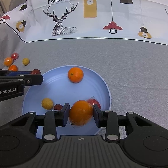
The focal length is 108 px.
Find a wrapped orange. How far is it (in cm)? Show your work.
Pixel: (81, 113)
Edges: (70, 108), (90, 118)
Span in the image = sqrt((90 - 70)^2 + (118 - 108)^2) = 22 px
Real span ≈ 2.9 cm
Depth = focal length * real span / span in the image = 108 * 2.9 / 22 = 14.2 cm
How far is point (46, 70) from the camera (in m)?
0.32
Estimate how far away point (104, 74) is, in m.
0.28
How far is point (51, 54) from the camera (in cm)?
36.7
